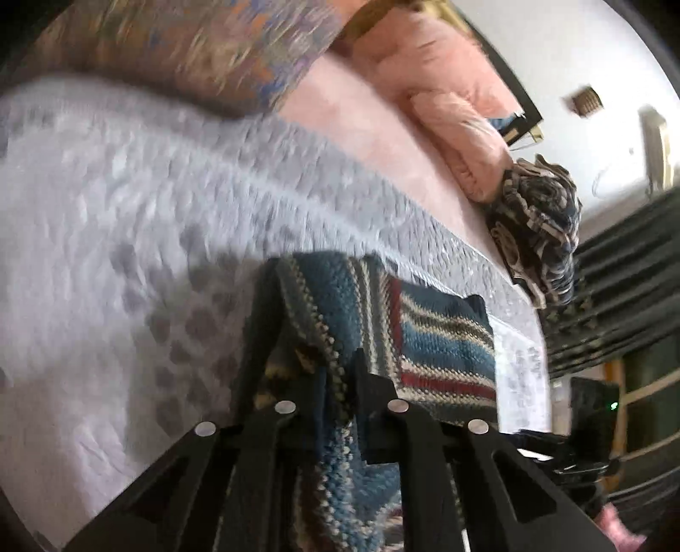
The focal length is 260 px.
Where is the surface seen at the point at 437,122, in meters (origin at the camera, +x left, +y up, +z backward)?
(-0.271, 0.460, -0.581)

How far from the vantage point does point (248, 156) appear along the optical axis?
0.775 ft

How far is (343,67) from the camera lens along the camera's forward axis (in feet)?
1.862

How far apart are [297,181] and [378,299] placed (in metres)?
0.165

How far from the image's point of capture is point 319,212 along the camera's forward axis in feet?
0.877

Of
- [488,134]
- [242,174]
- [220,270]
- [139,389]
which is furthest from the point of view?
[488,134]

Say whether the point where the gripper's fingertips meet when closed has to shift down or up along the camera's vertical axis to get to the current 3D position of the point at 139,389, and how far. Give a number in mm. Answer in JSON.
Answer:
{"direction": "down", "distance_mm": 30}

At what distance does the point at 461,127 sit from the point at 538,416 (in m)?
0.834

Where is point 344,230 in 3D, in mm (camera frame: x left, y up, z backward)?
(-5, 63, -280)

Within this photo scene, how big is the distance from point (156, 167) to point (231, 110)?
114 millimetres

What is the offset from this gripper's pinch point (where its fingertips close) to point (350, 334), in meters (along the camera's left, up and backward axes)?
(-0.006, 0.011, -0.002)

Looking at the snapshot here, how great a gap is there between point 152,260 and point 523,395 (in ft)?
2.259

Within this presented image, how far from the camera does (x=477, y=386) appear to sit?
0.197 m

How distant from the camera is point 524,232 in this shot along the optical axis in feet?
1.937

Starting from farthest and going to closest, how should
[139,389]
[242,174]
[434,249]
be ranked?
[434,249] → [242,174] → [139,389]

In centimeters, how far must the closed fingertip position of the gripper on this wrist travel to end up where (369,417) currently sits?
5.6

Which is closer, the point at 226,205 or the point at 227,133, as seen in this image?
the point at 226,205

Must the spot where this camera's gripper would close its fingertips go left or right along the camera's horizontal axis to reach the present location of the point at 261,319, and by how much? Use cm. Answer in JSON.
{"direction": "left", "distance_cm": 5.4}

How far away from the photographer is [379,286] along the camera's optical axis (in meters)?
0.192

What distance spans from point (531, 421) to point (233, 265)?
28.20 inches

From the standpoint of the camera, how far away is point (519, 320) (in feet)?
1.883

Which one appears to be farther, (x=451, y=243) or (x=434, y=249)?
(x=451, y=243)

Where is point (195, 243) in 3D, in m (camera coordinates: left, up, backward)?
(0.111, 0.034, -0.177)

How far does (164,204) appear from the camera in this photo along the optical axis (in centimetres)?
16.8

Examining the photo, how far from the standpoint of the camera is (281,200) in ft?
0.796

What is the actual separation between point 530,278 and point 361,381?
0.805 m

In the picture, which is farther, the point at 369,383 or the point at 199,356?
the point at 199,356
